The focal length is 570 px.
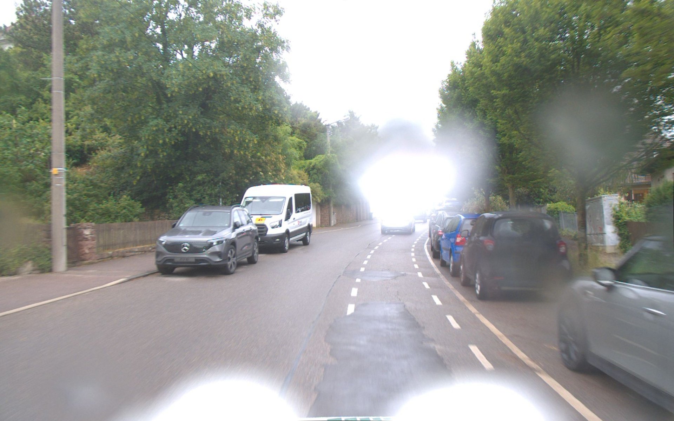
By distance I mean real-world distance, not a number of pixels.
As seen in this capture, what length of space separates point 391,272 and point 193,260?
4.91 meters

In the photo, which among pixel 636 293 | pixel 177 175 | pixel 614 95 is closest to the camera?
pixel 636 293

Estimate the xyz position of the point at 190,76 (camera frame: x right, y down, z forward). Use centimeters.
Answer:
(-612, -502, 2285)

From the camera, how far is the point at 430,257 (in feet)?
61.5

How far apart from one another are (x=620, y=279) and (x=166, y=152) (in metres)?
21.5

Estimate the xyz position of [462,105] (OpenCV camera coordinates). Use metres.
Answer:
(4.37, -3.50, 20.56)

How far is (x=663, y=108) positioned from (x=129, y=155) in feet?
73.0

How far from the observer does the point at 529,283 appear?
990cm

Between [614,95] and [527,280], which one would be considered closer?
[527,280]

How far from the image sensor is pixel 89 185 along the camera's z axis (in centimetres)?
2475

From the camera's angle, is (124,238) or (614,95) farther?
(124,238)

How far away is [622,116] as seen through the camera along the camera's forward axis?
11.5 meters

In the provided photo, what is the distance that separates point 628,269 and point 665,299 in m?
0.74

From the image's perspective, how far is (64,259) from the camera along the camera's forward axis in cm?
1396

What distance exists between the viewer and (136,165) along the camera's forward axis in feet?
84.4

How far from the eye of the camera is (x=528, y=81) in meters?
11.3

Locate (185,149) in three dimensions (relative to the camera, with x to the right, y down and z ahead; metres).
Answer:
(-7.38, -2.56, 26.69)

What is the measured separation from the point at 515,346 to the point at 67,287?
895 centimetres

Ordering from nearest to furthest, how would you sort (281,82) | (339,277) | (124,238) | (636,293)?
(636,293) < (339,277) < (124,238) < (281,82)

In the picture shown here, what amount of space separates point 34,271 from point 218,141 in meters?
16.4

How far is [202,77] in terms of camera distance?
22802 millimetres

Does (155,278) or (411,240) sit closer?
(155,278)

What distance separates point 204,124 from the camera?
2381 cm
